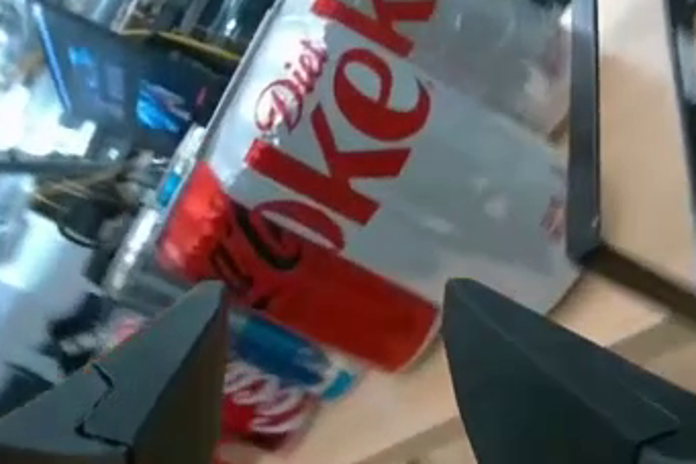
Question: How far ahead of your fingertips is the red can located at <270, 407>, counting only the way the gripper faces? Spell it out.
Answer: Two hundred four millimetres

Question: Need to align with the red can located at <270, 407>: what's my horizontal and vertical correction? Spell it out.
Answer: Eighteen millimetres to the left and one hundred eighty-four millimetres down

